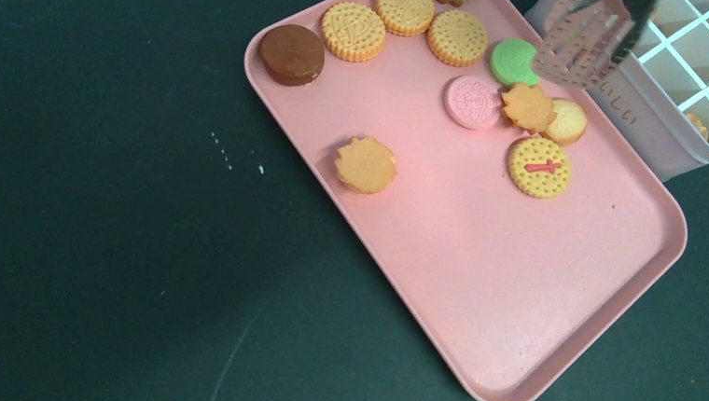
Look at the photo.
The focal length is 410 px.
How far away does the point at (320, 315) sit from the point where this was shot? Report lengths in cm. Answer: 25.5 centimetres.
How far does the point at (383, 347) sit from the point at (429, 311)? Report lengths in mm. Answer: Somewhere around 38 millimetres.
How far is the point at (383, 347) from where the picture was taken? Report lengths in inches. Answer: About 10.0 inches.
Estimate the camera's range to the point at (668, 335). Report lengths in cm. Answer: 28.5 centimetres.
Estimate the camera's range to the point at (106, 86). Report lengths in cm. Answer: Depth: 27.6 centimetres.
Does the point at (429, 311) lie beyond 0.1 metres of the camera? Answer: Yes.
